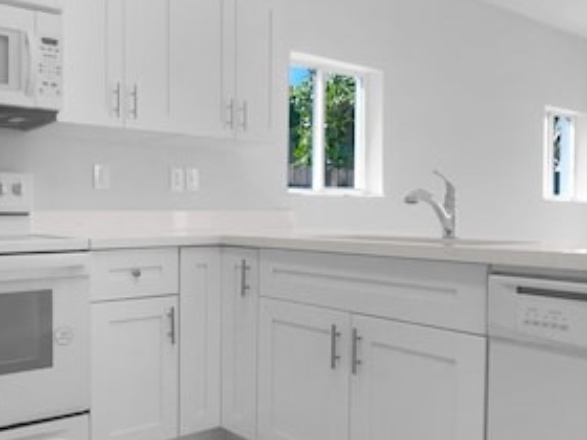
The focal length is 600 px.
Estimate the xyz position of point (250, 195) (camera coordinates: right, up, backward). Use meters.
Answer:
(-0.27, 0.14, -3.48)

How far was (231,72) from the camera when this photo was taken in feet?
9.64

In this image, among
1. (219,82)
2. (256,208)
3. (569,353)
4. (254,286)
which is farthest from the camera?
(256,208)

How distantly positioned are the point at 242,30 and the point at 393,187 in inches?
71.4

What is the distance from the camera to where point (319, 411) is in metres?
2.14

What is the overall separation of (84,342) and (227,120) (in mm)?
1349

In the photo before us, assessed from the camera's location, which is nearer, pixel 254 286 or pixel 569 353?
pixel 569 353

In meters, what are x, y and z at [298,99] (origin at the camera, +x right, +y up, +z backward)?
(0.00, 0.78, -4.03)

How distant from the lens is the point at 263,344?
2.35 metres

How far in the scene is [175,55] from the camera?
271cm

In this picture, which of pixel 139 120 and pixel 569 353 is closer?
pixel 569 353

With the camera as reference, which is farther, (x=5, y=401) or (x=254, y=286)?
(x=254, y=286)

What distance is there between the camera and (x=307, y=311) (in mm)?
2179

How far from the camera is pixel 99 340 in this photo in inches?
83.5

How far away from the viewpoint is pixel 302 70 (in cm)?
405

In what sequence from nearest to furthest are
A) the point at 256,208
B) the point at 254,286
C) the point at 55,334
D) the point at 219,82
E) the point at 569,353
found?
1. the point at 569,353
2. the point at 55,334
3. the point at 254,286
4. the point at 219,82
5. the point at 256,208

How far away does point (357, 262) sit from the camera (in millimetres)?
2030

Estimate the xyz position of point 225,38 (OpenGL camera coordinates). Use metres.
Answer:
(-0.35, 0.87, -2.91)

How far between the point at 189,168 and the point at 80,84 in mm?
882

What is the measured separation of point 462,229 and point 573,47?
2370mm

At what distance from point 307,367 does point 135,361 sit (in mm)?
649

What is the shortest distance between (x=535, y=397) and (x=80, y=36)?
6.65ft

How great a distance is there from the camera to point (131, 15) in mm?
2544
